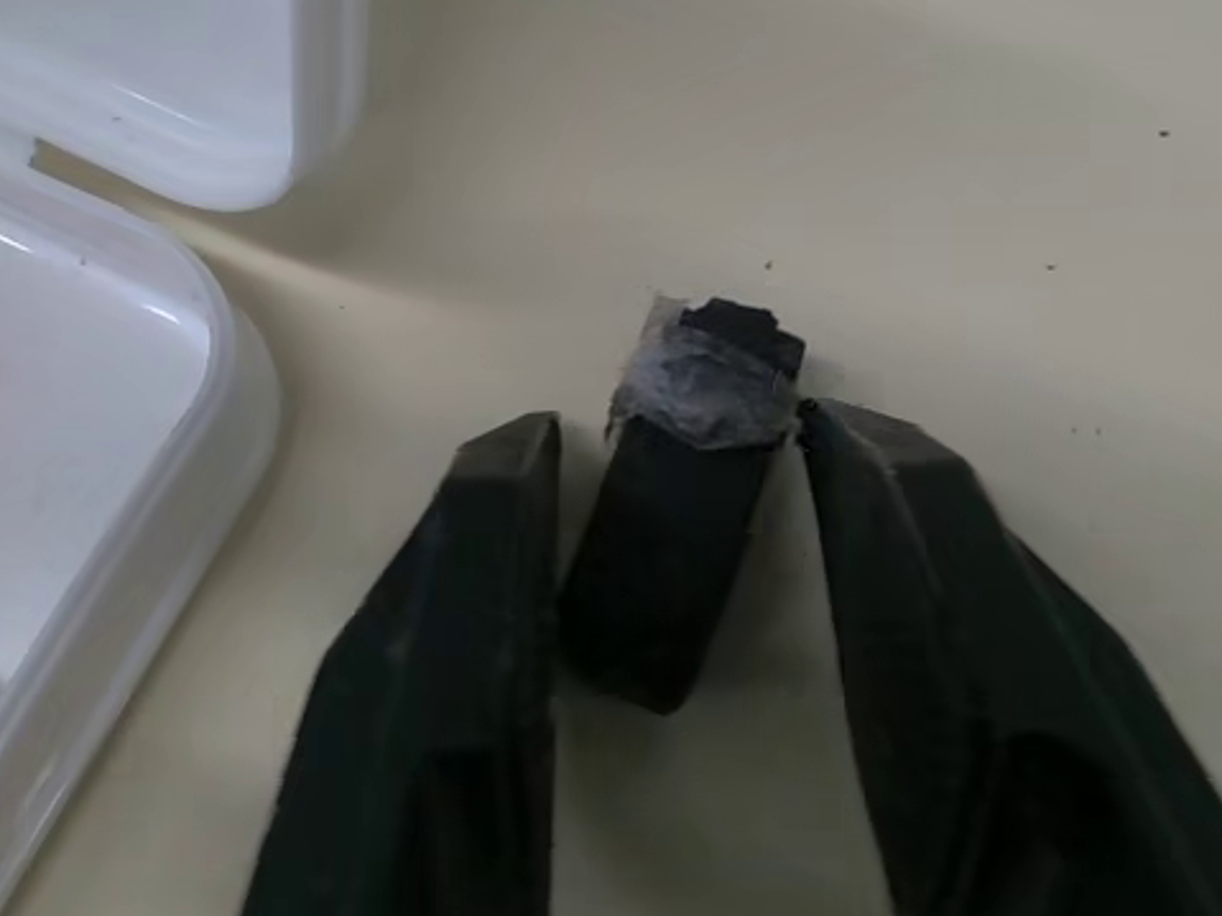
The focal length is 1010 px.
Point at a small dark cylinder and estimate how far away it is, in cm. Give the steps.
Pixel: (682, 496)
Opposite edges: (598, 690), (743, 306)
Size in pixels = √((743 − 598)² + (690 − 306)²) = 410 px
Actual size ≈ 4.1 cm
Distance from the camera = focal length × actual size / size in pixels = 1010 × 4.1 / 410 = 10.1 cm
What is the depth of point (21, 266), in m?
0.112
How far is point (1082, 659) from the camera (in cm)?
6.5
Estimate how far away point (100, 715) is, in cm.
9.6
